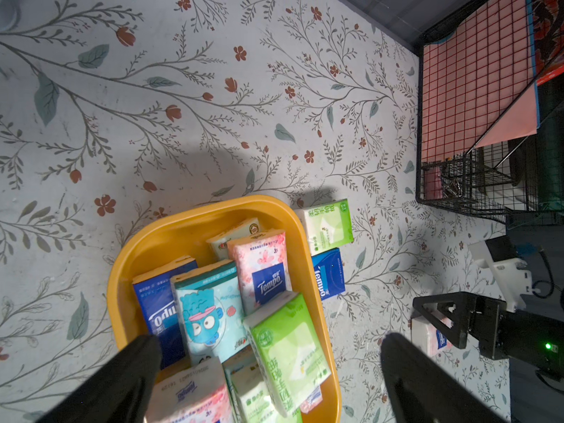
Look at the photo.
far object point [440, 345] vs point [347, 340]: point [440, 345]
point [519, 404] camera depth (meters): 0.60
direct distance point [519, 404]–point [278, 54] (meters): 0.88
point [501, 71] farther than point [122, 320] by (meters): 0.20
point [510, 67] distance to camera (meters): 0.34
point [278, 54] observed depth (meters): 0.30
point [510, 67] ↔ point [440, 345] distance (meters): 0.40
